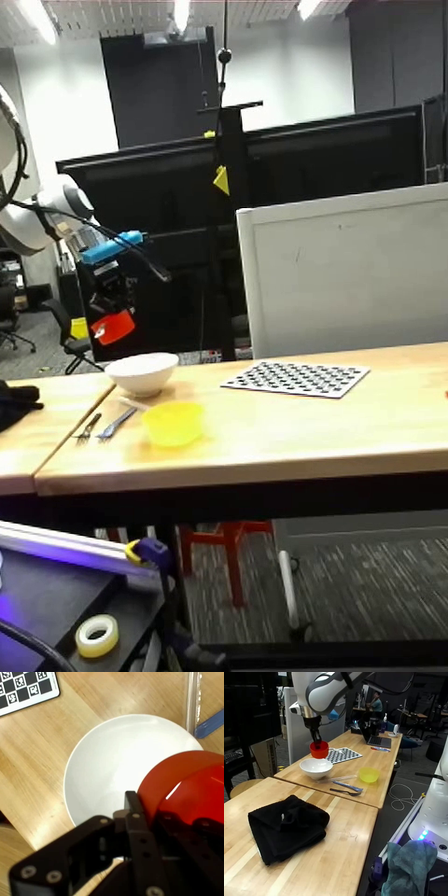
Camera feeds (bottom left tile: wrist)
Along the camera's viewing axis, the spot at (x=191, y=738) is 0.267 meters out.
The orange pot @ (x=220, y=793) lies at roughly 0.182 meters from the camera.
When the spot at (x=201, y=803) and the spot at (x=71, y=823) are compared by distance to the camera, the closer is the spot at (x=201, y=803).
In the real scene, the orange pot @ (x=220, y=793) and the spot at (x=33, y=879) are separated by 0.154 meters, point to point.
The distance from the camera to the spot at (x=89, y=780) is 0.310 meters.
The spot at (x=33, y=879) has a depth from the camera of 0.080 meters.
